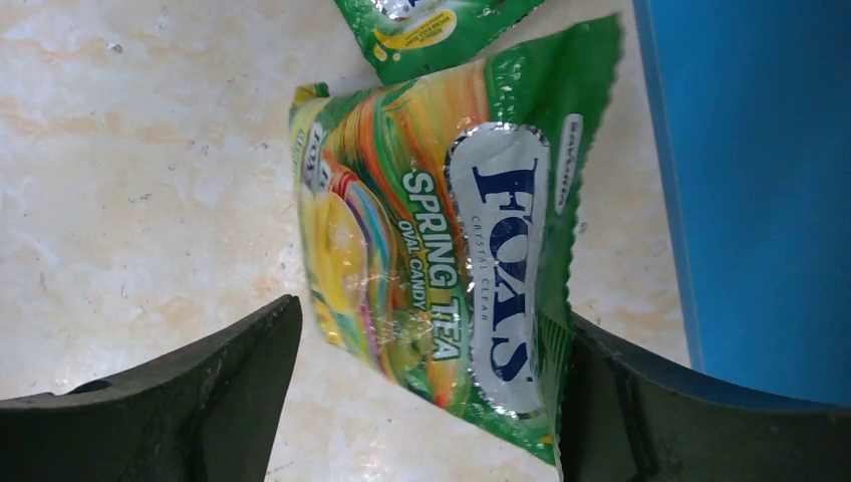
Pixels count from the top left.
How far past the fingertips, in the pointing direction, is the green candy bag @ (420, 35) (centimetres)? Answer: 11.0cm.
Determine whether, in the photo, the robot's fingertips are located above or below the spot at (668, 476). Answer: Above.
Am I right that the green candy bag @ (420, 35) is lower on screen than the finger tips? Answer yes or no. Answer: No.
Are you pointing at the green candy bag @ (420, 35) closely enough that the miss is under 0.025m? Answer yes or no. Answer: No.
